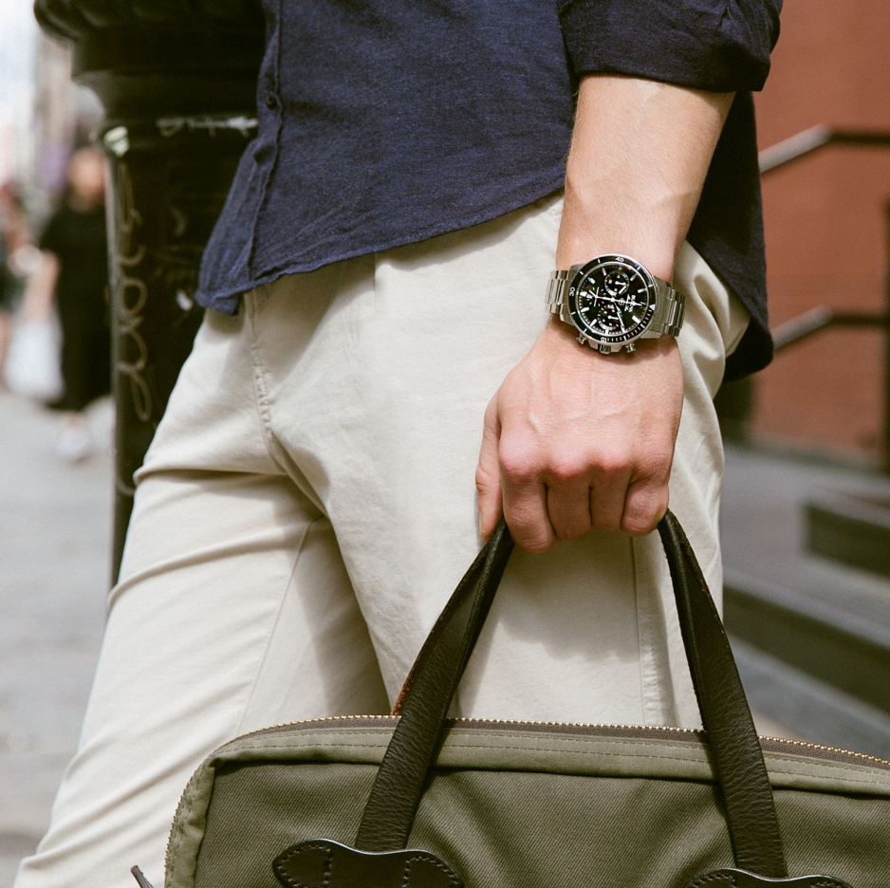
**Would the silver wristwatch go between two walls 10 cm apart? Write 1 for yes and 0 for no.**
1

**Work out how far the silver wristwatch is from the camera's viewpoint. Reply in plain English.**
The distance between the camera and the silver wristwatch comes out to 87.6 cm.

